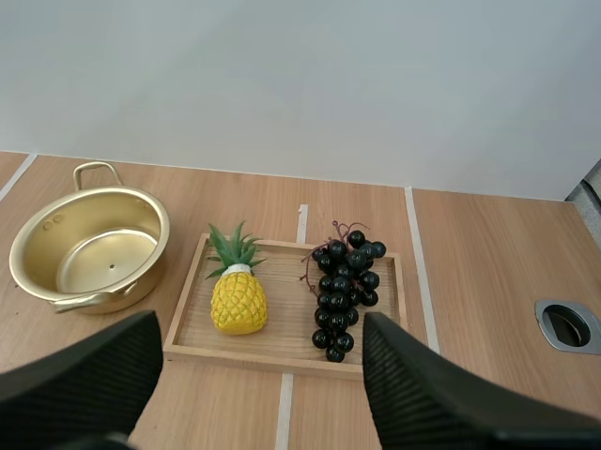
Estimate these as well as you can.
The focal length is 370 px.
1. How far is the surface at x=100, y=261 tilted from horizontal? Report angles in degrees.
5
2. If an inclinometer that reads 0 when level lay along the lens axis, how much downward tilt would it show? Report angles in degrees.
50
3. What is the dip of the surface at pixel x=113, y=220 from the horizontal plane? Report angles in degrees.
85
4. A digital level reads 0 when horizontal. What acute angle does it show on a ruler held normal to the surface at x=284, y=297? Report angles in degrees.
90
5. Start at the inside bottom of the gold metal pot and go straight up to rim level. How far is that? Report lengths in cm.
6.9
